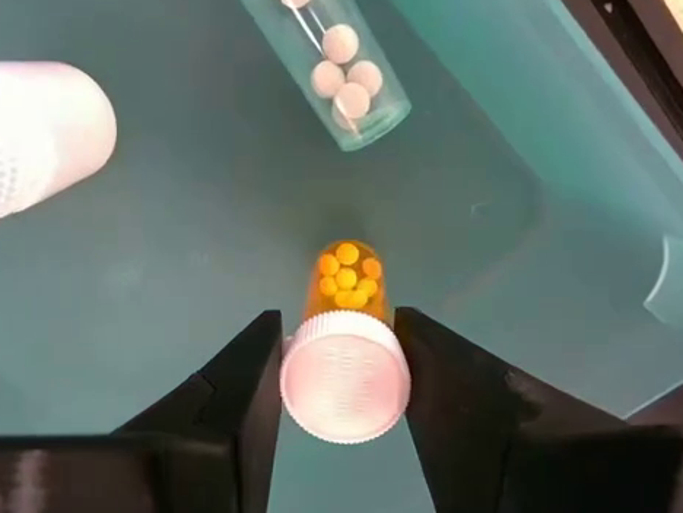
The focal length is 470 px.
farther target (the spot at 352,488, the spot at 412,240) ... the spot at 352,488
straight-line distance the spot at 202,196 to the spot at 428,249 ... 3.0 inches
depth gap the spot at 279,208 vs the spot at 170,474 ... 4.5 inches
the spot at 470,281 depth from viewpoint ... 6.4 inches
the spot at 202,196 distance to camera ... 5.8 inches
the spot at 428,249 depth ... 6.2 inches
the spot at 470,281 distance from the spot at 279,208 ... 2.7 inches
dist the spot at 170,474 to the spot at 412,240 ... 5.0 inches
